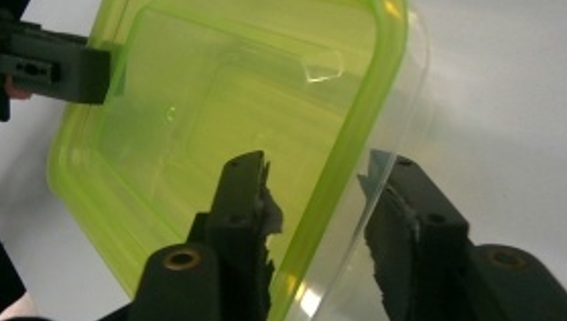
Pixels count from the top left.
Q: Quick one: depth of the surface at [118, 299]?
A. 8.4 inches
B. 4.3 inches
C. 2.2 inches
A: A. 8.4 inches
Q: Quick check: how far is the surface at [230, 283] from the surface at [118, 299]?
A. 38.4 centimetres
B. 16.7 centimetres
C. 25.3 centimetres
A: B. 16.7 centimetres
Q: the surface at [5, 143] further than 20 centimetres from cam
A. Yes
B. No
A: A. Yes
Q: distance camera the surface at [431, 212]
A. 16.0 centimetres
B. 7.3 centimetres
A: B. 7.3 centimetres
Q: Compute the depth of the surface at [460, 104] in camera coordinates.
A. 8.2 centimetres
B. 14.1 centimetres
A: B. 14.1 centimetres
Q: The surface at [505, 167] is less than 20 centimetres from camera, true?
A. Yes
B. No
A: A. Yes
